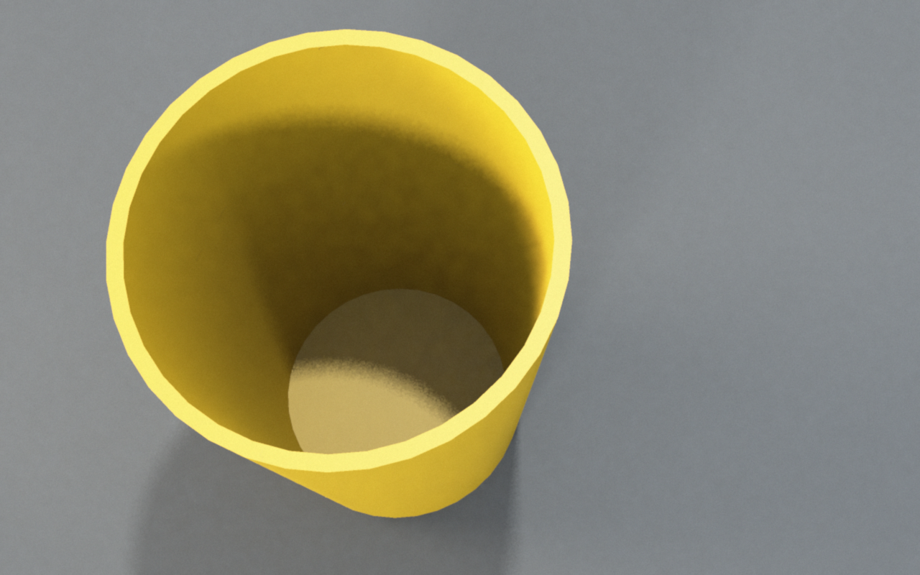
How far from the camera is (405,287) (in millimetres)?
400

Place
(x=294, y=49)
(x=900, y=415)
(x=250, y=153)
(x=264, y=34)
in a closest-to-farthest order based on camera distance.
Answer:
1. (x=294, y=49)
2. (x=250, y=153)
3. (x=900, y=415)
4. (x=264, y=34)

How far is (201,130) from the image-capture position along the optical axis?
1.019 ft

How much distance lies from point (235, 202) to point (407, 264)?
0.204 feet

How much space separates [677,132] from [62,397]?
0.525 ft

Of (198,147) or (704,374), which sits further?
(704,374)

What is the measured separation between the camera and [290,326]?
0.387 meters

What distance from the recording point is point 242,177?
13.06 inches

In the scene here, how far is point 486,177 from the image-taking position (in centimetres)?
32.8

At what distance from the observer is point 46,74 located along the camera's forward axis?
0.428 m

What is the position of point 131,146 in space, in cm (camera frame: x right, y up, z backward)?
(-8.1, 3.5, -42.1)

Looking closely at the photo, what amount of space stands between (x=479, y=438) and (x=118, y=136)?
160 millimetres

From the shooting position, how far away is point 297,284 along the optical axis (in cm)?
37.8

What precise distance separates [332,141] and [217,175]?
25 millimetres

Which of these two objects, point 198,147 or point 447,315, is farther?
point 447,315

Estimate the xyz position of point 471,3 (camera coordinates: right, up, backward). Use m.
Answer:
(0.003, 0.071, -0.427)

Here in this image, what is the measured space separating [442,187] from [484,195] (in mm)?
14

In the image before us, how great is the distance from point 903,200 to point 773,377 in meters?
0.054

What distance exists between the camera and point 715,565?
380 millimetres

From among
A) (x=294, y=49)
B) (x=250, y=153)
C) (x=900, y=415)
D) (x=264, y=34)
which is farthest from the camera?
(x=264, y=34)

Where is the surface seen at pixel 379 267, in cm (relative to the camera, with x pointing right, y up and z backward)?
(-1.8, 0.5, -39.0)

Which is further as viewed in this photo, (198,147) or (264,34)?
(264,34)

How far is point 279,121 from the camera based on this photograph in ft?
1.062
